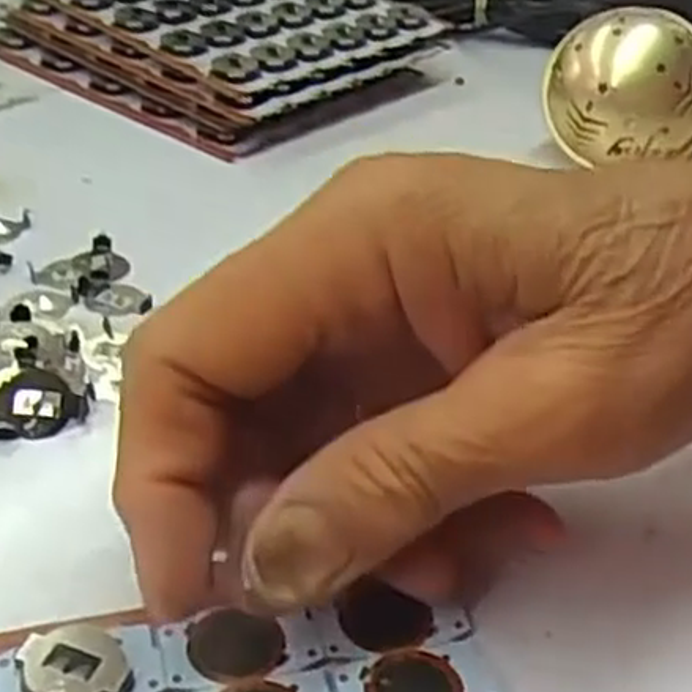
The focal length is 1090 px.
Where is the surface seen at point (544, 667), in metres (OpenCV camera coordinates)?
(0.039, 0.063, 0.212)

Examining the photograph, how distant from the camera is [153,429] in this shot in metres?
0.190

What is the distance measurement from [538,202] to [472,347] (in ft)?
0.090

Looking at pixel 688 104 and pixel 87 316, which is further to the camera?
pixel 688 104

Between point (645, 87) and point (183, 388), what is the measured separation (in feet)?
0.763

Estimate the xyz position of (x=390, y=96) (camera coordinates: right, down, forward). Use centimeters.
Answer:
(1.8, -10.1, 44.3)

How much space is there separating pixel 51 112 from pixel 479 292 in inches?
11.00

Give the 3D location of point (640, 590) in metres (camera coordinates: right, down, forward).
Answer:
(0.063, 0.052, 0.230)

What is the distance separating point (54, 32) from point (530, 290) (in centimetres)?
31.6

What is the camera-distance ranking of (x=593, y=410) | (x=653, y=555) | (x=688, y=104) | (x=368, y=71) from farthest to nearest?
(x=368, y=71) → (x=688, y=104) → (x=653, y=555) → (x=593, y=410)

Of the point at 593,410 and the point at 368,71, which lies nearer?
the point at 593,410

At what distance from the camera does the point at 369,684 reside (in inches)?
8.04

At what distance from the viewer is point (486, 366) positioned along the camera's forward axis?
18.6 centimetres

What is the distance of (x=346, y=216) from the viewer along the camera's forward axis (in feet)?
0.603

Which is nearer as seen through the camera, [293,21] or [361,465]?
[361,465]

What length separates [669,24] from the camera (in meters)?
0.367

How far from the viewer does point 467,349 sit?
0.191m

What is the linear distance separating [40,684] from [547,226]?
0.121m

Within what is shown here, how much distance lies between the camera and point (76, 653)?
0.664ft

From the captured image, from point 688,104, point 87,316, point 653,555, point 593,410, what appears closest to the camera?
point 593,410

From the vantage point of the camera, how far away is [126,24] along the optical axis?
422 mm

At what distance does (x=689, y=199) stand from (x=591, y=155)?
0.195 m

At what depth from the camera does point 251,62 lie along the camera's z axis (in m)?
0.397
